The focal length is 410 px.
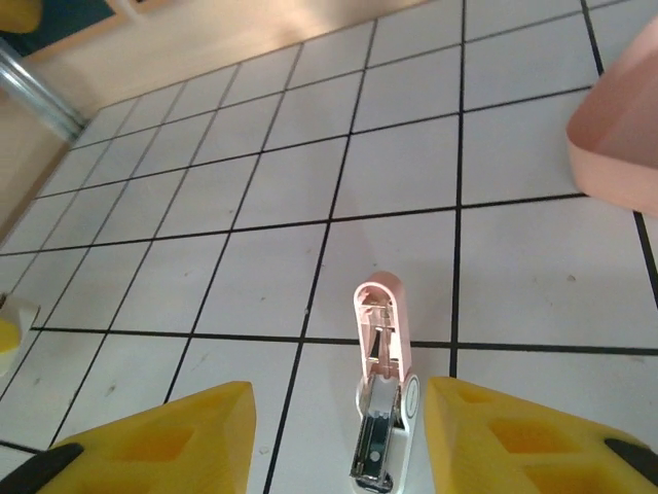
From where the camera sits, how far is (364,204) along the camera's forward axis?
0.32m

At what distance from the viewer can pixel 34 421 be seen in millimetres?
335

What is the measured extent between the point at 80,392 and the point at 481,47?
18.11 inches

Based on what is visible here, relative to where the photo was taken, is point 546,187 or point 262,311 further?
point 262,311

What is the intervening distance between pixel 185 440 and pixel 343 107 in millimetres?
384

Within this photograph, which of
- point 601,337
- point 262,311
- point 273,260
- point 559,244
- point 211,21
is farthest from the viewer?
point 211,21

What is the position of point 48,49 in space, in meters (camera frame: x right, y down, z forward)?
(-0.426, -0.307, 0.613)

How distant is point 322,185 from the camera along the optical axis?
353mm

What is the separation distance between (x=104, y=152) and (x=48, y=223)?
0.418 feet

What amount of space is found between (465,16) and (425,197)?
234 millimetres

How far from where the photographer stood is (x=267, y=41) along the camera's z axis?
0.53 meters

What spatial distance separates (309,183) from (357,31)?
0.24 meters

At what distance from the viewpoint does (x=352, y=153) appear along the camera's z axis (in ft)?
1.18

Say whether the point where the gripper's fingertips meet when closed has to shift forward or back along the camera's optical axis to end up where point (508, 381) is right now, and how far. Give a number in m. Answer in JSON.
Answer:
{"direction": "forward", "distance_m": 0.116}

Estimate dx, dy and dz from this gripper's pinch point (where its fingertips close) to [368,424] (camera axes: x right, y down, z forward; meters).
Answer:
(0.018, 0.054, 0.114)

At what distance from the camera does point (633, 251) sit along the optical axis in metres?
0.22

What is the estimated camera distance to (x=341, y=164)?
358 millimetres

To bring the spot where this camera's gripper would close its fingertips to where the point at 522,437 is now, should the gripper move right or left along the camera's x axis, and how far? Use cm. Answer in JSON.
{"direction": "right", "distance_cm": 3.2}

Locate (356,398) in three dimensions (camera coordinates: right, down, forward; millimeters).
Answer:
(15, 78, 214)

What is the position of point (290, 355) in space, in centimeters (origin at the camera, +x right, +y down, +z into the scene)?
(-2.6, 7.0, 27.1)

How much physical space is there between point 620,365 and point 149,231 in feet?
1.34

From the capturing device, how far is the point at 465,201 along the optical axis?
0.930 ft

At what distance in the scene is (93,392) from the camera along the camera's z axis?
32.6 cm

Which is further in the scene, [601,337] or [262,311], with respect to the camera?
[262,311]

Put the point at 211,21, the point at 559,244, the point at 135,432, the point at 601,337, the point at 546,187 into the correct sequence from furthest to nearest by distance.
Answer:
the point at 211,21
the point at 546,187
the point at 559,244
the point at 601,337
the point at 135,432

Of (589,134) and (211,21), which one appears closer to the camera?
(589,134)

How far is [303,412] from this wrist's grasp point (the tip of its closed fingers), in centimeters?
16.6
